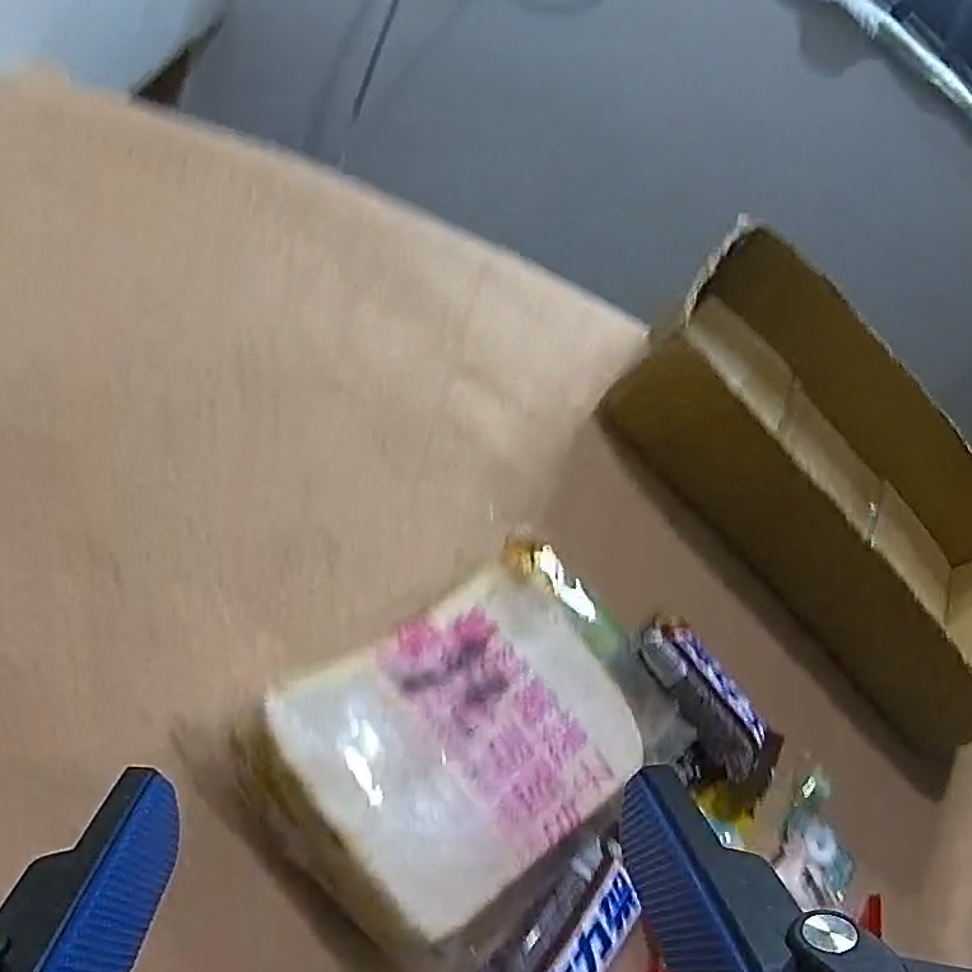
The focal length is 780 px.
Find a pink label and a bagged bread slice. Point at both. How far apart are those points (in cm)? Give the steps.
Pink label: at (498, 724), depth ~ 20.2 cm
Bagged bread slice: at (421, 770), depth ~ 19.1 cm
Offset in the image plane ~ 2.3 cm
Depth offset = 20.2 - 19.1 = 1.1 cm
Total distance = sqrt(offset in the image plane**2 + depth offset**2) = sqrt(2.3**2 + 1.1**2) = 2.5 cm
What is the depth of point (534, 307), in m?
0.341
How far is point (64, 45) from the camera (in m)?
0.345
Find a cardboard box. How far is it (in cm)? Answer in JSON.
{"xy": [852, 534], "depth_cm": 27.2}
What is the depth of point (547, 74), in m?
0.606
